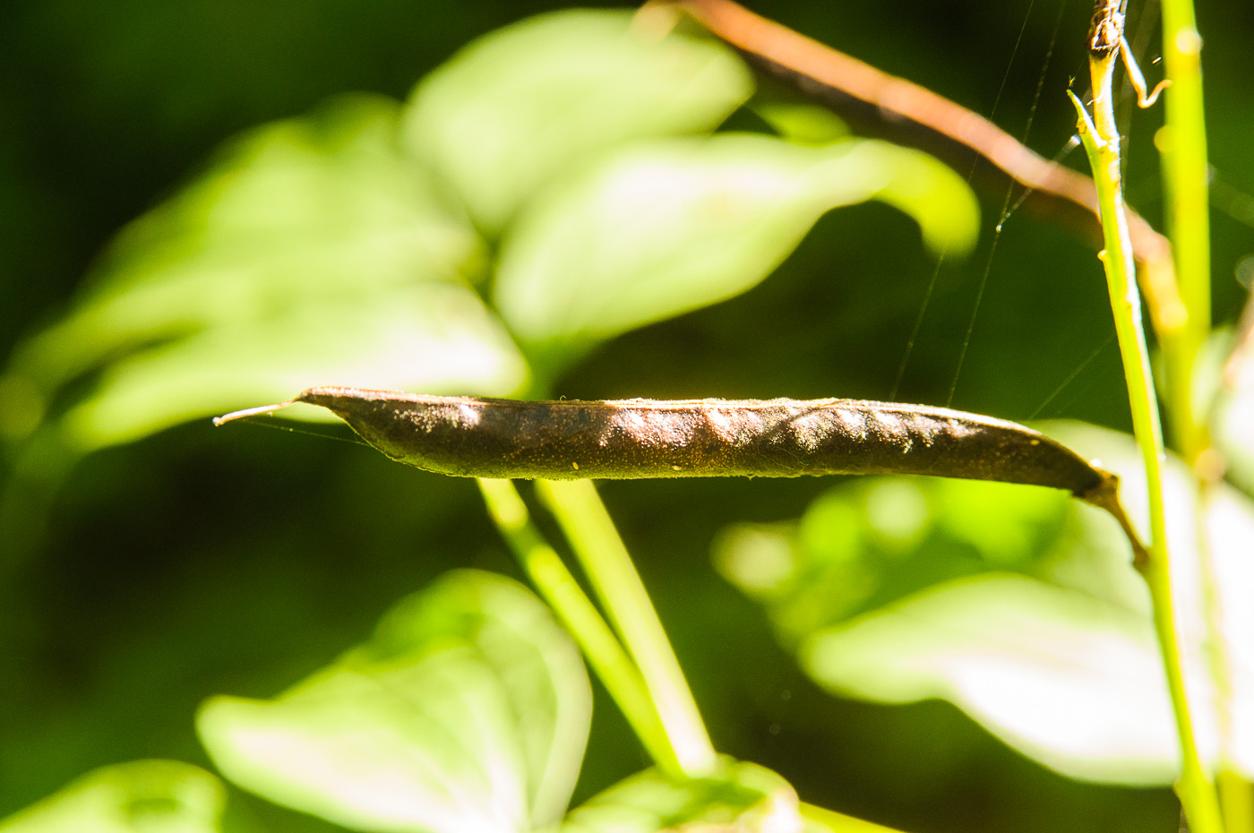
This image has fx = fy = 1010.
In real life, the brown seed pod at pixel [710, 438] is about 5.0 cm long.
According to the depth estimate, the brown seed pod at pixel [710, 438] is 5.7 cm from the camera.
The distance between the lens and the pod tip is 5.4 cm.
